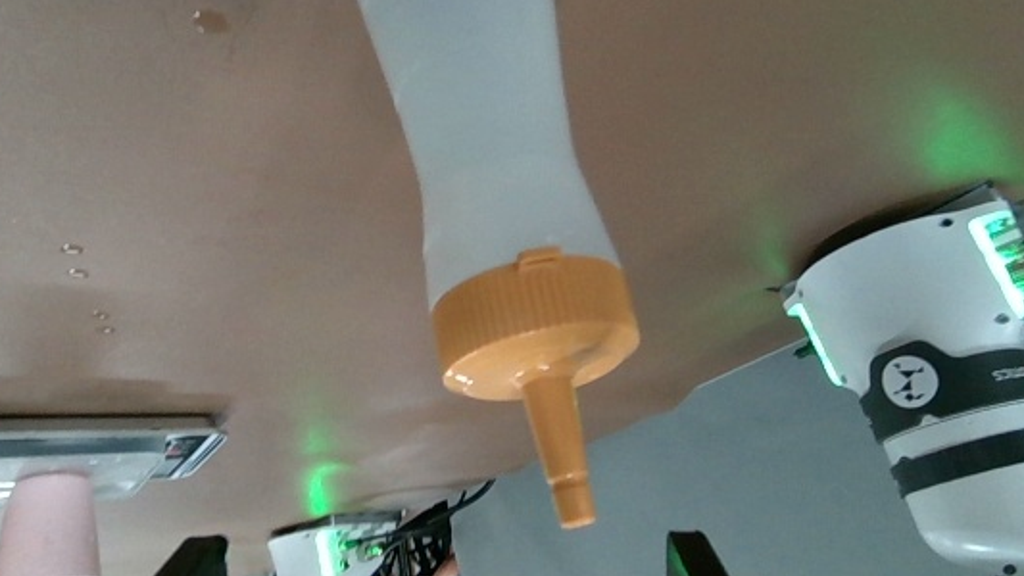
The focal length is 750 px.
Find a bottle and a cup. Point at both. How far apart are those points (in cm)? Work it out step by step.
Bottle: at (477, 175), depth ≈ 19.4 cm
Cup: at (48, 534), depth ≈ 55.6 cm
Difference in the image plane ≈ 40.1 cm
Depth difference = 55.6 − 19.4 = 36.2 cm
Total distance = √(difference in the image plane² + depth difference²) = √(40.1² + 36.2²) = 54.0 cm
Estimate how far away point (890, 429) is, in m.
0.542
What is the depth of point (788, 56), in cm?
35.6
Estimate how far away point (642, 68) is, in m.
0.343
